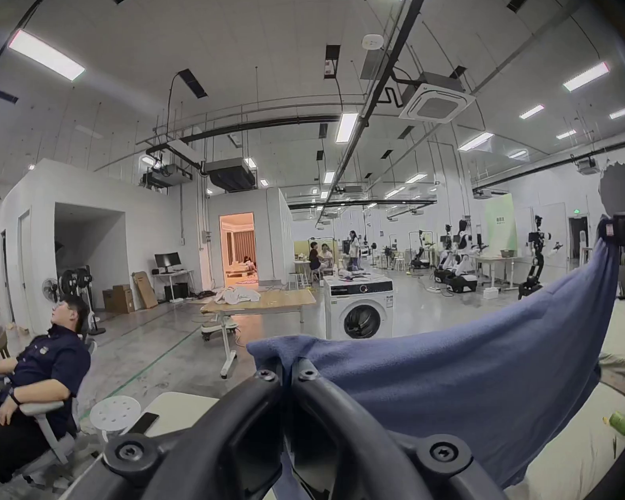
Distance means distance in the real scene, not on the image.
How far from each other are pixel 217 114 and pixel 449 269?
24.635 feet

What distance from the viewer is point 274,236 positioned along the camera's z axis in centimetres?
683.7

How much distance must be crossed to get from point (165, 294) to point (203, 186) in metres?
3.534

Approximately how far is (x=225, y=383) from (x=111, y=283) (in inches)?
180.08

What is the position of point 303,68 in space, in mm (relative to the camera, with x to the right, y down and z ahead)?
(-88, -4273, 4166)

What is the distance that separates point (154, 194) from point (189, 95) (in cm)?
287.4

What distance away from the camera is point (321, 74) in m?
4.435

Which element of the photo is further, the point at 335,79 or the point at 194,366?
the point at 335,79

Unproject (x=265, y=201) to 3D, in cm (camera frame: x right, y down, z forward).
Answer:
(-145.4, -152.8, 682.6)

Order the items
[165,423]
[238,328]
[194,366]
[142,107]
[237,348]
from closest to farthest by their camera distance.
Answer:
[165,423] → [194,366] → [237,348] → [238,328] → [142,107]

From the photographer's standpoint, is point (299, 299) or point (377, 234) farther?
point (377, 234)

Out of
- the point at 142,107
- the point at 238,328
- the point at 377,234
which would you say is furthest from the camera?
the point at 377,234

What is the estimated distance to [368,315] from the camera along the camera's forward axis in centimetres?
203.7

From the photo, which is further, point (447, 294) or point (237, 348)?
point (447, 294)

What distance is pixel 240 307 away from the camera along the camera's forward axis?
179.7cm

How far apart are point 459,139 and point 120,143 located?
455.32 inches

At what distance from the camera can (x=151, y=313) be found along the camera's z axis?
12.536 ft

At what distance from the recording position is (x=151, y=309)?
13.517 feet

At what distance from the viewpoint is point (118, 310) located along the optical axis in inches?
144.54

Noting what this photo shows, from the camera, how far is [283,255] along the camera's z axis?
686.2 cm

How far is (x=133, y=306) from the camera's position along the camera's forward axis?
12.726 ft

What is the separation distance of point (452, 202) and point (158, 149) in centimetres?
825.7

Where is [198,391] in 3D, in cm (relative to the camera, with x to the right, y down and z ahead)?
(-95.7, 122.6, 150.8)
